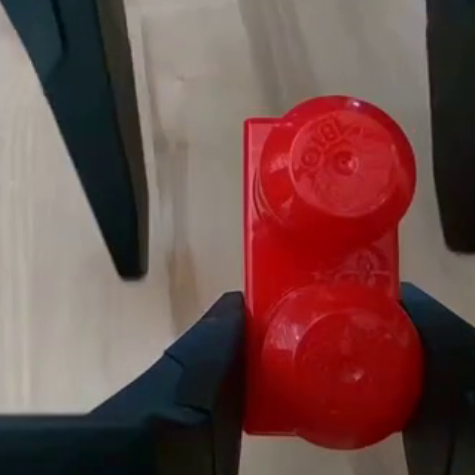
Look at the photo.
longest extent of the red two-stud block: 5.2 cm
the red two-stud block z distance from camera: 7.1 cm
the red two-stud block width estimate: 2.6 cm
